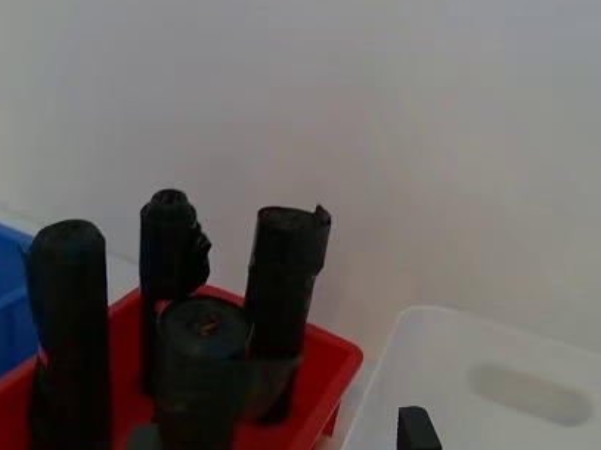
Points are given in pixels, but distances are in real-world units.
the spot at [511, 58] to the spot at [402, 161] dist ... 10.4 cm.
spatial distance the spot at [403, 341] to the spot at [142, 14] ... 35.1 cm.
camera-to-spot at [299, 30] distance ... 45.4 cm.
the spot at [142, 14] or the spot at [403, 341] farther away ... The spot at [142, 14].
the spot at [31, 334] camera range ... 43.2 cm.
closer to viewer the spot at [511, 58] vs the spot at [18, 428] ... The spot at [18, 428].
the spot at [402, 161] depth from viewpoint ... 45.6 cm.
